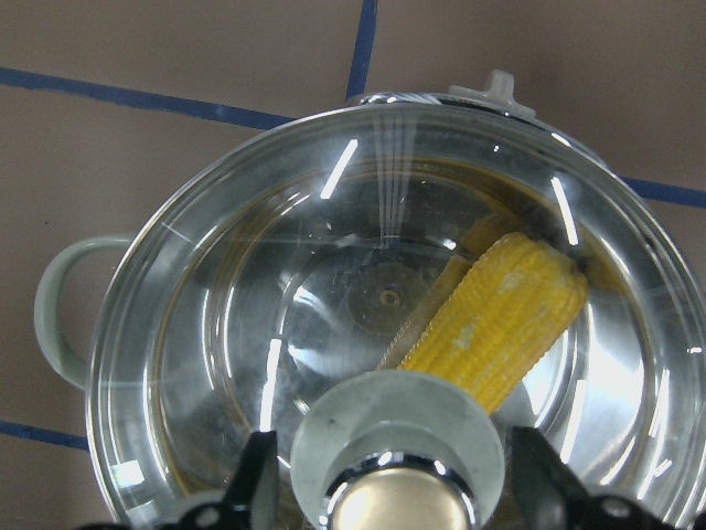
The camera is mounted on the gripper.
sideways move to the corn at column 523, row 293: right 6.3 centimetres
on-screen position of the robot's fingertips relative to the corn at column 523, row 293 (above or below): below
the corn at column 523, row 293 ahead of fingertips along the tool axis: 7.3 centimetres
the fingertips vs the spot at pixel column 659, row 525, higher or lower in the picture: higher
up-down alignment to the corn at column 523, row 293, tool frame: up 3.7 centimetres
